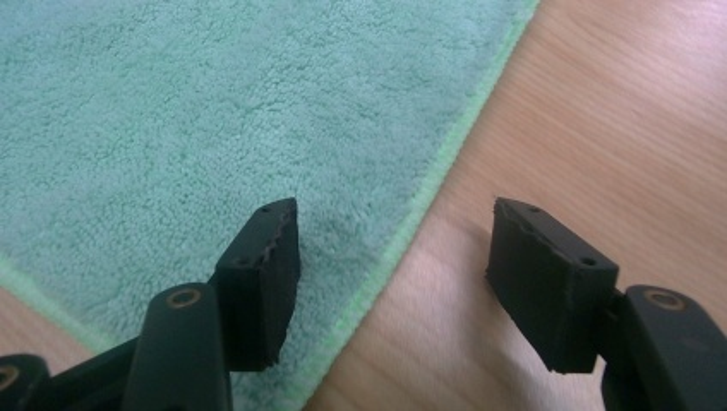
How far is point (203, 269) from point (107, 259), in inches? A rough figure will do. Around 1 inch
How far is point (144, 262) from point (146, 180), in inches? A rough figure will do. Around 1 inch
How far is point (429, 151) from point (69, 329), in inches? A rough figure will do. Around 4 inches
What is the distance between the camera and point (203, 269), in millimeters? Around 97 millimeters
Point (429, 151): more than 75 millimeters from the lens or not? Yes
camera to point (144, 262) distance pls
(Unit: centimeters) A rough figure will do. Around 10 centimeters
